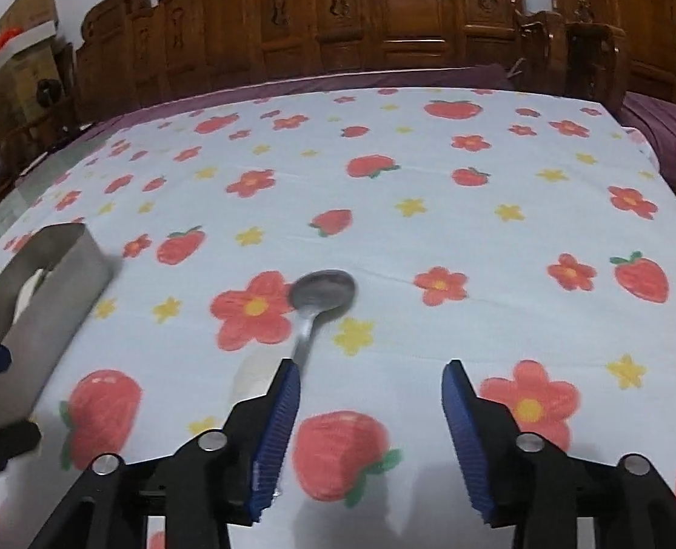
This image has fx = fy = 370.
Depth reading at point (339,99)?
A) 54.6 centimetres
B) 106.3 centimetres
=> A
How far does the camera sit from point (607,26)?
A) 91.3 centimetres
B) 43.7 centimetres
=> B
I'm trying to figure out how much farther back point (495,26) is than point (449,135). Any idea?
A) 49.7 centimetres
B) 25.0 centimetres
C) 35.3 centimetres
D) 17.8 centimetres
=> A
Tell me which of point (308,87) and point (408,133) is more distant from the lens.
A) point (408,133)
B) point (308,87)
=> B
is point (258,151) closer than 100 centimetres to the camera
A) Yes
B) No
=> A
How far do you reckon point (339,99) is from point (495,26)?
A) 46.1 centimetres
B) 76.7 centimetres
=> B
